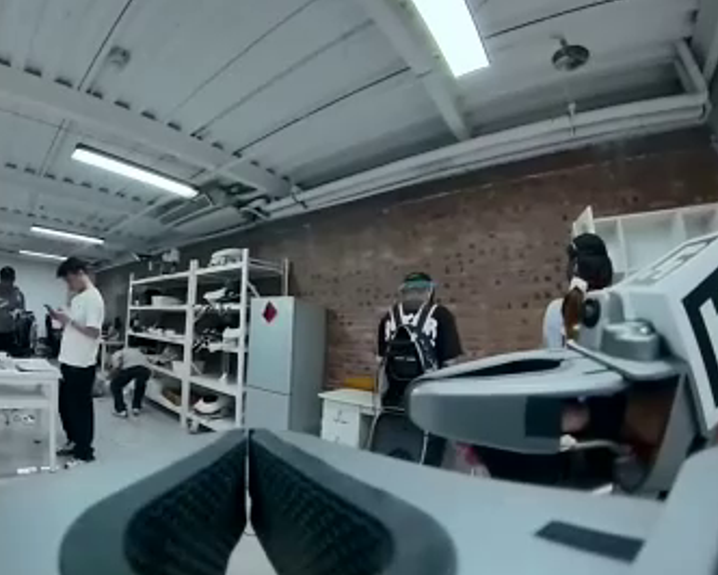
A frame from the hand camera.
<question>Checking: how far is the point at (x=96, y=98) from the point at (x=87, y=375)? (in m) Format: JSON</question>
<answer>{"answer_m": 2.19}</answer>
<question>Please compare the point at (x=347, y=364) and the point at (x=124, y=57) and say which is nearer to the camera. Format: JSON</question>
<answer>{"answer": "point at (x=124, y=57)"}</answer>
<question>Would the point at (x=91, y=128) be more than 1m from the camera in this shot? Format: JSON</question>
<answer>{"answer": true}</answer>
